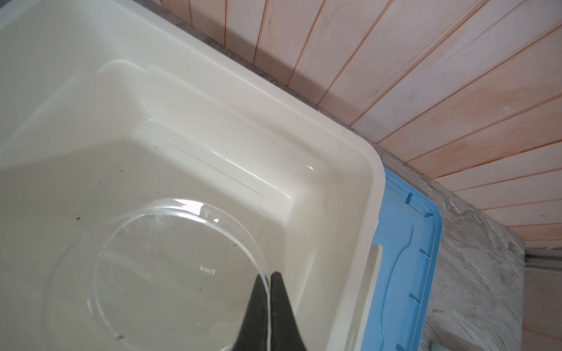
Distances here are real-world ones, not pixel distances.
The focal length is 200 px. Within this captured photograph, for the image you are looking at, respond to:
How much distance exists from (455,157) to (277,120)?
352 millimetres

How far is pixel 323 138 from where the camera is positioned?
18.7cm

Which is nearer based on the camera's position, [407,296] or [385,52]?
[385,52]

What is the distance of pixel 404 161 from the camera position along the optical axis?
40.0 centimetres

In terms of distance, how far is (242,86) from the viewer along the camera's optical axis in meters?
0.181

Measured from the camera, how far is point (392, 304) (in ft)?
1.036

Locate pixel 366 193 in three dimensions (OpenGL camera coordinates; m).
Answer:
(0.087, -0.018, -0.171)

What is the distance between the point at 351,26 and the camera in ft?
0.855

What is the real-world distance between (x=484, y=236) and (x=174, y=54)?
1.997 feet

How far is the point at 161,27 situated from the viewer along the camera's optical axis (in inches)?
6.65

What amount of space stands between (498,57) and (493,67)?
11mm

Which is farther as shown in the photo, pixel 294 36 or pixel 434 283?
pixel 434 283

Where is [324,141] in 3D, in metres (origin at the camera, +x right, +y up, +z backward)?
(0.055, 0.027, -0.188)

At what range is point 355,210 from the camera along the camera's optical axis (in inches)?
6.82

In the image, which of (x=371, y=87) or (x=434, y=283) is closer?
(x=371, y=87)

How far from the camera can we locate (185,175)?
30.4 cm

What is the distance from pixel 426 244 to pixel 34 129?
56.0cm
